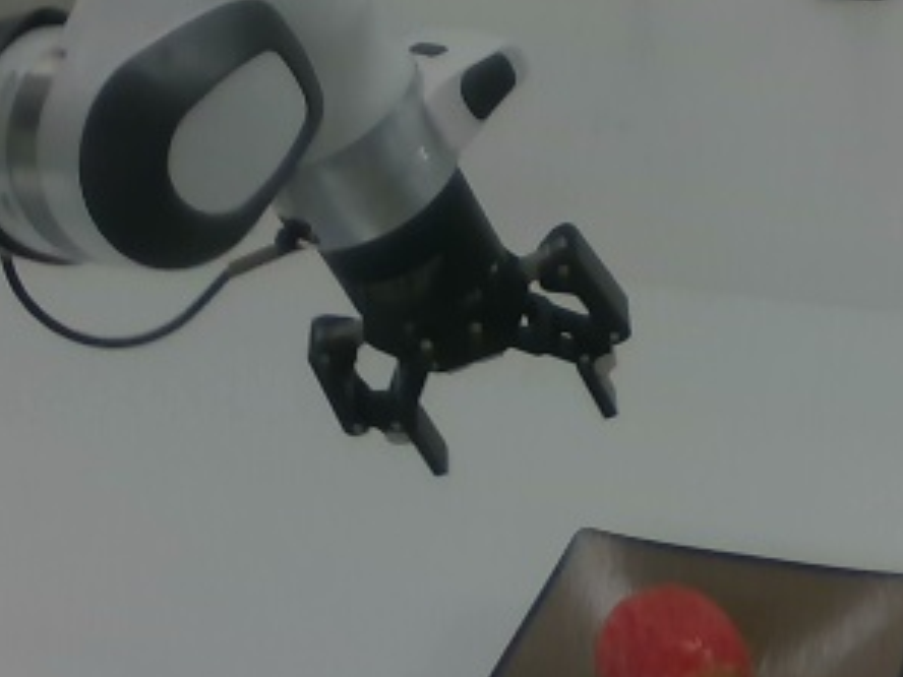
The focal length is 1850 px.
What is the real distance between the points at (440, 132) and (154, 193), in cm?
16.1
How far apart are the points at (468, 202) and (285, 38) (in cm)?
14.4
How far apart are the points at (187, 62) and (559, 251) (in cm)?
22.7
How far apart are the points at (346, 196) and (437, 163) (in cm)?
4.5
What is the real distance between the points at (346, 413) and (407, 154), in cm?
16.9
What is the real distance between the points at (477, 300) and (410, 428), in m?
0.088
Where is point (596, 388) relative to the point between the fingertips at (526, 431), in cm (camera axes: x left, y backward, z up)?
-3.3, 3.3, 2.2
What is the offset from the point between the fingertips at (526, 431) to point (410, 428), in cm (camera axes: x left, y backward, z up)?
5.8, 1.7, 0.2
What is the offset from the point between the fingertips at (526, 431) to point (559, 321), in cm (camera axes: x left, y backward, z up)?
-1.5, 3.7, 5.4
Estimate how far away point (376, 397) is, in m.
0.918
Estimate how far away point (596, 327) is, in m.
0.873
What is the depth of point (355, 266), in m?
0.819
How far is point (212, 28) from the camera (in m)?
0.697
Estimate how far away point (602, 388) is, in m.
0.899
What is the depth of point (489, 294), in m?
0.859
